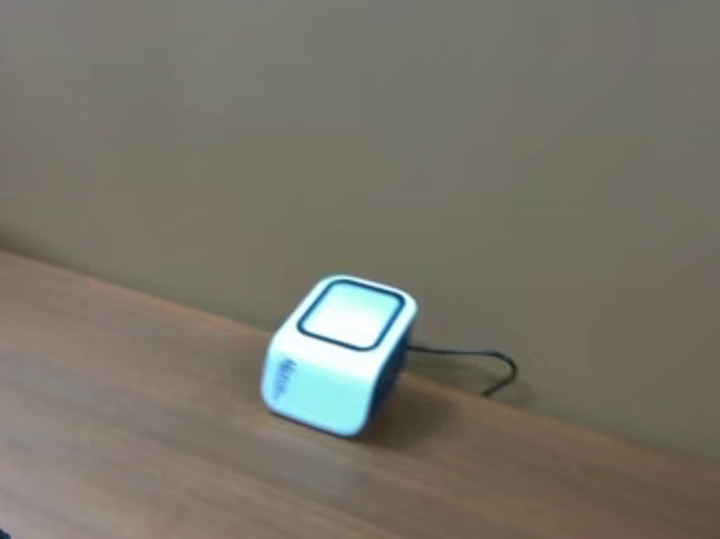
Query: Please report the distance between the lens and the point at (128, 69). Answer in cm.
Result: 71.7 centimeters
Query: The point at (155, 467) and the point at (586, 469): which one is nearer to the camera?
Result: the point at (155, 467)
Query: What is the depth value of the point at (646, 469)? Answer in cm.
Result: 55.7 centimeters
